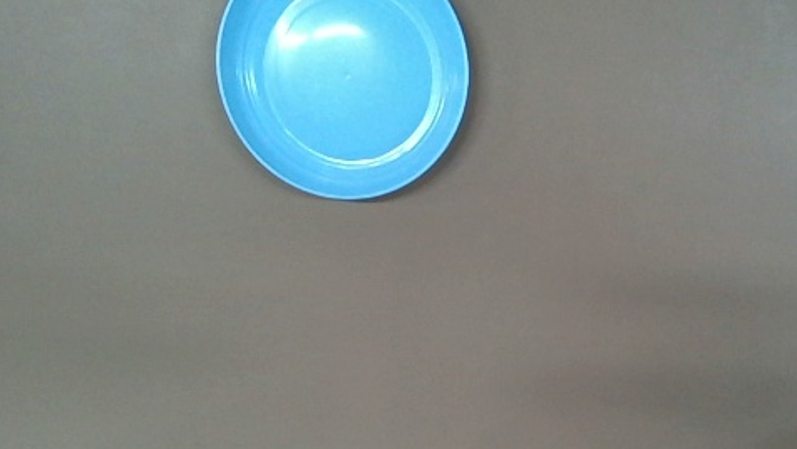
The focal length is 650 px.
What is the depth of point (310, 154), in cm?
54.3
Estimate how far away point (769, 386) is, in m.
0.608
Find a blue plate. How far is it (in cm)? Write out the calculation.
Position in the image: (340, 44)
Edge pixels: (216, 67), (467, 67)
Apparent size = 467 - 216 = 251 px
Physical size ≈ 19.9 cm
Distance = focal length * physical size / apparent size = 650 * 19.9 / 251 = 51.5 cm
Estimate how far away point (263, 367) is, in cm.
59.9
